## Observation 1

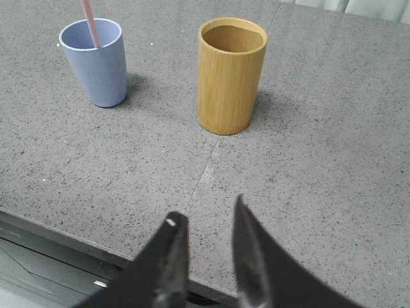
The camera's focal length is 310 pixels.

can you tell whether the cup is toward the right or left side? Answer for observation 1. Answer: left
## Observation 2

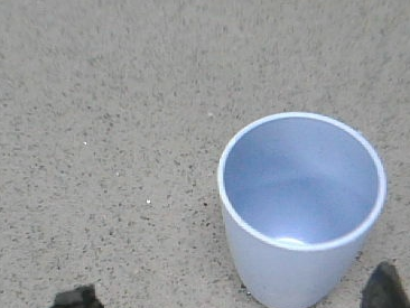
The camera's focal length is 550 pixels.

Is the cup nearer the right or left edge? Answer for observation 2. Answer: right
